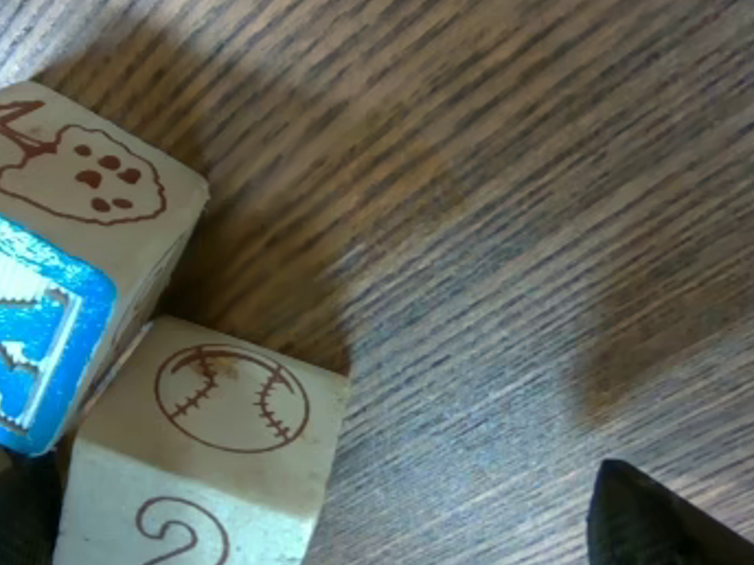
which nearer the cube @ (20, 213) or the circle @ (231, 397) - the cube
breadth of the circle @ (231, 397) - 0.02m
